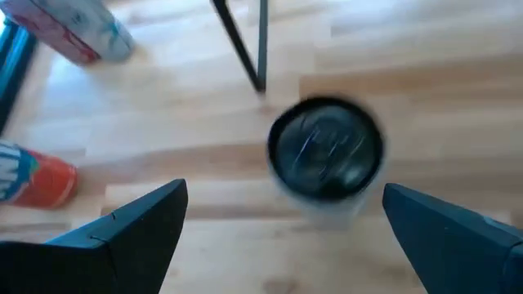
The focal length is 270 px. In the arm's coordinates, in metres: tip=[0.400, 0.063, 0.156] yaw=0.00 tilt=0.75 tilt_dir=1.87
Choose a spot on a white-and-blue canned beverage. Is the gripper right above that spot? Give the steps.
White-and-blue canned beverage: pixel (82, 15)
Spot straight below the gripper: (297, 196)
Offset right in the picture ≈ -0.278 m
Offset up in the picture ≈ 0.253 m
Picture right, in the arm's axes = (cos(yaw), sin(yaw)) = (cos(0.00), sin(0.00)) = (1.000, 0.000)
Picture up, in the arm's axes = (-sin(yaw), cos(yaw)) = (0.000, 1.000)
Move = offset right × picture right + offset up × picture up = -0.278 × (1.000, 0.000) + 0.253 × (0.000, 1.000) = (-0.278, 0.253) m
Goal = tip + move = (0.400, 0.063) + (-0.278, 0.253) = (0.122, 0.316) m
Length of the move = √((-0.278)² + 0.253²) = 0.376 m
Lined up (within 0.02 m)? 0.376 ≥ 0.02, so no
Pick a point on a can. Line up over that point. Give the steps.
Can: pixel (38, 178)
Spot straight below the gripper: (297, 196)
Offset right in the picture ≈ -0.306 m
Offset up in the picture ≈ 0.047 m
Picture right, in the arm's axes = (cos(yaw), sin(yaw)) = (cos(0.00), sin(0.00)) = (1.000, 0.000)
Picture up, in the arm's axes = (-sin(yaw), cos(yaw)) = (0.000, 1.000)
Move = offset right × picture right + offset up × picture up = -0.306 × (1.000, 0.000) + 0.047 × (0.000, 1.000) = (-0.306, 0.047) m
Goal = tip + move = (0.400, 0.063) + (-0.306, 0.047) = (0.094, 0.110) m
Length of the move = √((-0.306)² + 0.047²) = 0.310 m
Lined up to begin with (within 0.02 m)? 0.310 ≥ 0.02, so no
